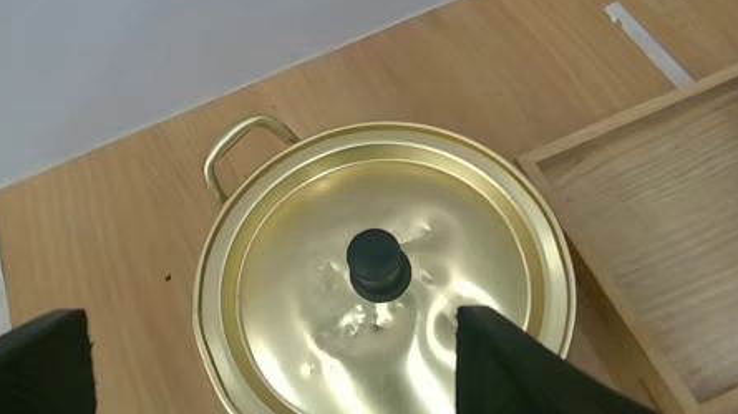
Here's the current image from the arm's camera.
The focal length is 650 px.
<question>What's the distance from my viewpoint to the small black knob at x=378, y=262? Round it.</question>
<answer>26 centimeters.</answer>
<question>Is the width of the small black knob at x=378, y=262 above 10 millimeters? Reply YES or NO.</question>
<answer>YES</answer>
